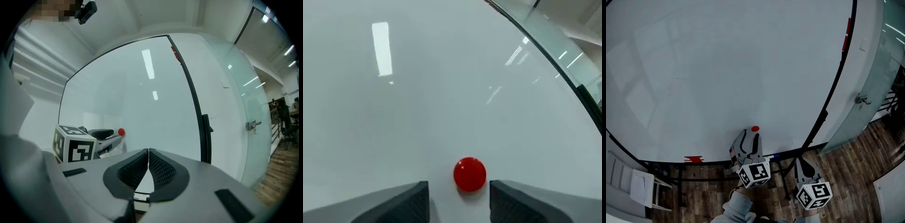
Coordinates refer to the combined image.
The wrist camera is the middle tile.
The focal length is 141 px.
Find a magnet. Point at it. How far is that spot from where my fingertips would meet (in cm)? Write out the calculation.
Where the fingertips would meet: at (470, 178), depth: about 11.0 cm
Magnet: at (470, 175), depth: about 11.9 cm
Ahead = object depth - fingertip depth = 11.9 - 11.0 = 0.9 cm
Right of the fingertips: about 0.1 cm
Down from the fingertips: about 0.2 cm
Total distance = sqrt(ahead^2 + right^2 + down^2) = sqrt(0.9^2 + 0.1^2 + 0.2^2) = 0.9 cm
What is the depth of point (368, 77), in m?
0.140
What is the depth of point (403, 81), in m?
0.151
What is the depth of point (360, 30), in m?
0.172
